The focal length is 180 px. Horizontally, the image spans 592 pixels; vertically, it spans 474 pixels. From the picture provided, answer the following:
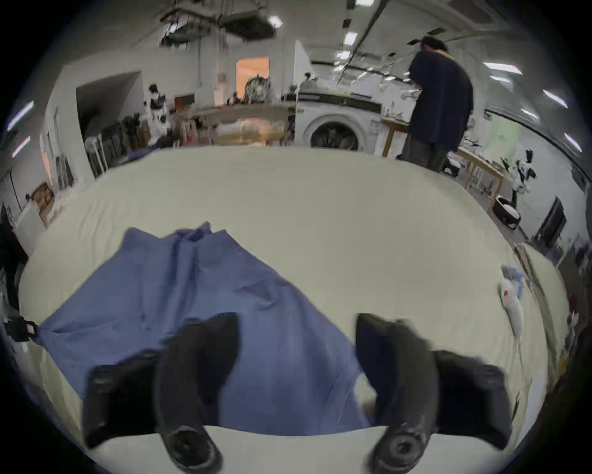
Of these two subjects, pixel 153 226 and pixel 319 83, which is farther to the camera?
pixel 319 83

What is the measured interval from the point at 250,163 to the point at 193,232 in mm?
371

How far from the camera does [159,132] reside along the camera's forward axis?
2.395 m

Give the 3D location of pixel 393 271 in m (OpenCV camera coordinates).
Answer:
(0.156, 0.054, 0.248)

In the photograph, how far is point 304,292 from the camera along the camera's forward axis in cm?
22.3

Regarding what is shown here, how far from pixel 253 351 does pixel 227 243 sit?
0.149 metres

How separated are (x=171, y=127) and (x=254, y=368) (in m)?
4.224

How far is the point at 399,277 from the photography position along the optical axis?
240 millimetres

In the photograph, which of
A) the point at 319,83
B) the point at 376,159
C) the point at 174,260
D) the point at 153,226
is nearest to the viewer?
the point at 174,260

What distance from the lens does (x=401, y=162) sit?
68.1 centimetres

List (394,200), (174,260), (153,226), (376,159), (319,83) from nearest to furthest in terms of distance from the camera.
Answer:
(174,260), (153,226), (394,200), (376,159), (319,83)

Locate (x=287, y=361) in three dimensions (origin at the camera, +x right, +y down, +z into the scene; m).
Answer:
(-0.008, 0.126, 0.149)

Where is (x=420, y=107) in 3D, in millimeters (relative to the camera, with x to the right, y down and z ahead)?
(741, -774, 674)

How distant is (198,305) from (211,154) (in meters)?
0.643

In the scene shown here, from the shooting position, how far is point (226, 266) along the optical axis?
0.737ft

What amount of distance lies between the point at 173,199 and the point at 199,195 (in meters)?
0.074

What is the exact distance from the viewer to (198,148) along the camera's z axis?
0.704 metres

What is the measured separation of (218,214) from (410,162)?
119.2 cm

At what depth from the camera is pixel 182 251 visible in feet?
0.718

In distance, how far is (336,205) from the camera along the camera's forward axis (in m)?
0.369

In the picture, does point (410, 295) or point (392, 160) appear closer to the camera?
point (410, 295)

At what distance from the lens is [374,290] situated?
0.225m

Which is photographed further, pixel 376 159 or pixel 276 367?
pixel 376 159
